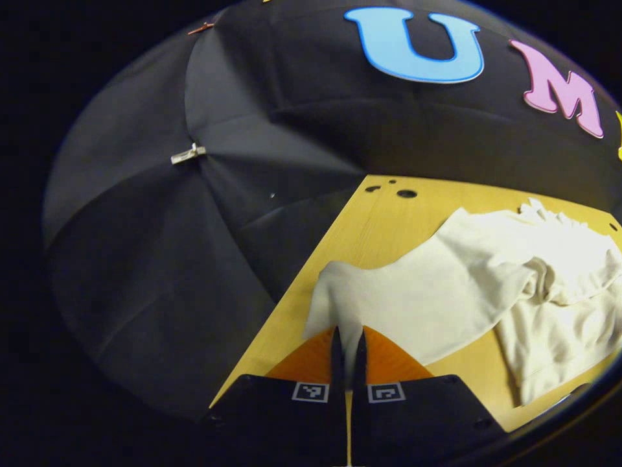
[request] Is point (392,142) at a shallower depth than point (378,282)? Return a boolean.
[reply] False
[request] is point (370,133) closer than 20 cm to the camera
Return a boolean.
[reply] False
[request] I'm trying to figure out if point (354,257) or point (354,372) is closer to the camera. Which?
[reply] Point (354,372).
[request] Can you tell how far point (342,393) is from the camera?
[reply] 6.2 cm.
